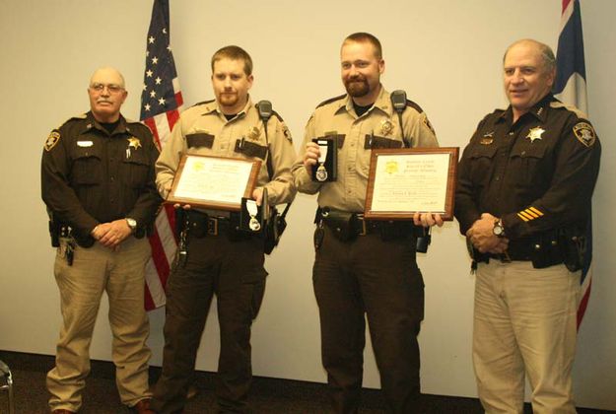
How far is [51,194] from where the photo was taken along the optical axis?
370 centimetres

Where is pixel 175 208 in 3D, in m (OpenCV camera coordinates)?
(-0.72, 0.01, 3.37)

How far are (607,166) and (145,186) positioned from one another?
9.30 ft

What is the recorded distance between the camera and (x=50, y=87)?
15.9ft

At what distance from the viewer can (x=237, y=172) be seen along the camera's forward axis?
3.27 meters

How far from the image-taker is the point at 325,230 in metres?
3.16

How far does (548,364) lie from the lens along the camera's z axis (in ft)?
8.98

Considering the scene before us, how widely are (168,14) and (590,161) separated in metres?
3.03

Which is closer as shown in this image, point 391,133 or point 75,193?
point 391,133

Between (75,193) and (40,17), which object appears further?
(40,17)

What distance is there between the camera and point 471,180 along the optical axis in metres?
3.08

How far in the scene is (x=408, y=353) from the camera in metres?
2.98

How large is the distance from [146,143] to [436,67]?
1.92m

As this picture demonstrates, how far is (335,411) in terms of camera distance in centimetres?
318

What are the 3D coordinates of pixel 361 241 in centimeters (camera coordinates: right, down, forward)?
(26, 17, 302)

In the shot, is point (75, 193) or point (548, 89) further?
point (75, 193)

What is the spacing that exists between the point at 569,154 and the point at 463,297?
155 centimetres

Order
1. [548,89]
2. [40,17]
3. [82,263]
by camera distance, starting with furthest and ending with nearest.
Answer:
[40,17] → [82,263] → [548,89]

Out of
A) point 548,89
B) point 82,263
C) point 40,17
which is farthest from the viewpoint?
point 40,17

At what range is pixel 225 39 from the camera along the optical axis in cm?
446

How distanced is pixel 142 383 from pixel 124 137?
1553 millimetres

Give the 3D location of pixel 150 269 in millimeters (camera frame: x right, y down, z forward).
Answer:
(-1102, 437, 4332)

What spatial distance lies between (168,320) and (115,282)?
60 cm
